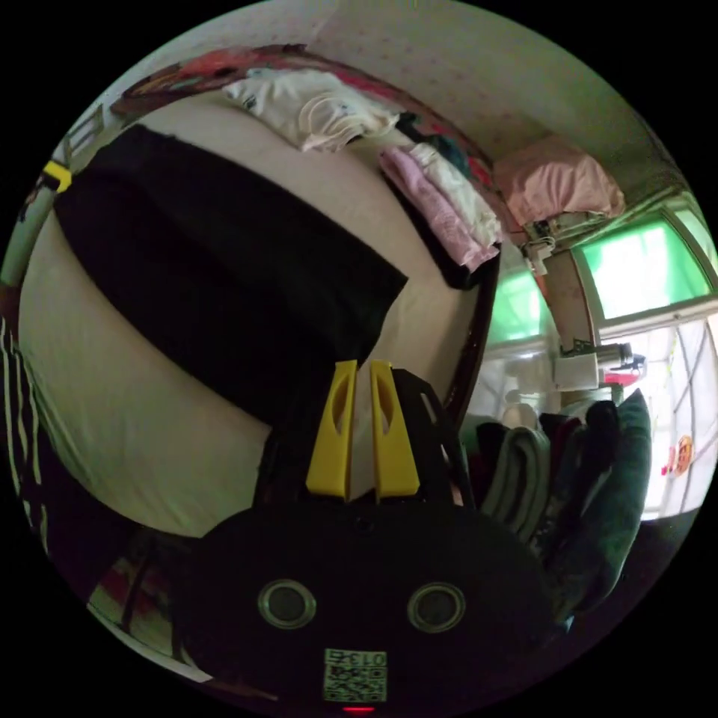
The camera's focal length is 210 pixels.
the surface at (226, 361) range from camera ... 217 mm
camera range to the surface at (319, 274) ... 275 mm
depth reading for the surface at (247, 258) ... 233 mm
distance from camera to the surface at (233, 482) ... 206 mm
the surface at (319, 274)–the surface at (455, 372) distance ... 291 mm
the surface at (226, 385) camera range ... 215 mm
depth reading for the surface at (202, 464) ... 193 mm
